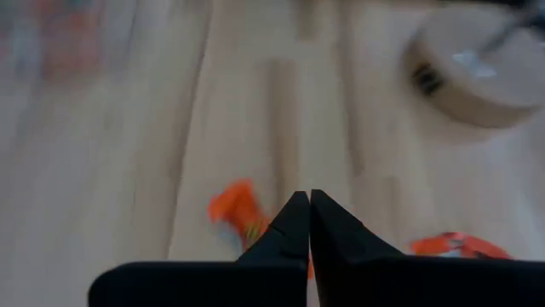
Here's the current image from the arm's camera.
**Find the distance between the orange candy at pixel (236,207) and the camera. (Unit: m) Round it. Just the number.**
0.20

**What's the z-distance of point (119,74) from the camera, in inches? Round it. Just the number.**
10

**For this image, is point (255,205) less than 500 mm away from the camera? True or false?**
True

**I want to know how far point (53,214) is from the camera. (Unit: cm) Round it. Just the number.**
20

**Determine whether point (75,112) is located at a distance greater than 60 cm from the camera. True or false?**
False

